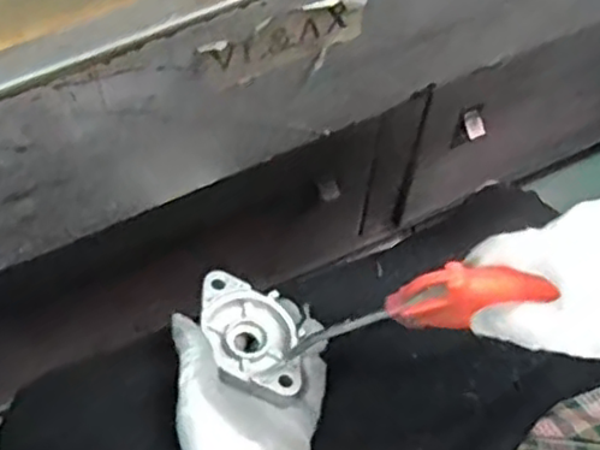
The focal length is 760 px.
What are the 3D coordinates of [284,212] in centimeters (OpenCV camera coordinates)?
(-1.8, -1.5, 89.0)

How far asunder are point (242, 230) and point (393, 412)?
0.42 metres

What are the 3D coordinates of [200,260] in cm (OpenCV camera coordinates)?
(-11.8, 4.2, 90.4)

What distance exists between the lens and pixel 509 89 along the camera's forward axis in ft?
2.51

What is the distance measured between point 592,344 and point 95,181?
0.25 meters

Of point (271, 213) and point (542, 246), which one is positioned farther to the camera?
point (271, 213)

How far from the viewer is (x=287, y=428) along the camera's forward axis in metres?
0.49

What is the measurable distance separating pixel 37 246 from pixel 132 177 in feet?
0.23

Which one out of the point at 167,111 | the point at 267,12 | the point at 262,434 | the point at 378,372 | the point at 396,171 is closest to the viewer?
the point at 267,12

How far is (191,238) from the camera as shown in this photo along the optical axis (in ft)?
2.93

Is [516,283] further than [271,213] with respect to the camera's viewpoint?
No

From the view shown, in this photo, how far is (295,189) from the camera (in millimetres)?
868

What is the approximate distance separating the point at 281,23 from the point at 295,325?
26.1 centimetres

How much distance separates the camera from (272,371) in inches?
19.66

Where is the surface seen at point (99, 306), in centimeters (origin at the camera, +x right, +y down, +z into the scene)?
(-22.8, 9.2, 87.3)

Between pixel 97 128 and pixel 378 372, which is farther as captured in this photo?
pixel 378 372

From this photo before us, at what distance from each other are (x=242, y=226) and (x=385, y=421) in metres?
0.42

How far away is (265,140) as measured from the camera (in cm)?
41.2

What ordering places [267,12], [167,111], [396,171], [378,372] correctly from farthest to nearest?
[396,171] → [378,372] → [167,111] → [267,12]

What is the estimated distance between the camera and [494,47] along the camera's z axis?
43.9cm

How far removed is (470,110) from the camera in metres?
0.77

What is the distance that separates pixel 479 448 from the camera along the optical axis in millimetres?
458

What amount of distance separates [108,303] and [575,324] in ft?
2.08
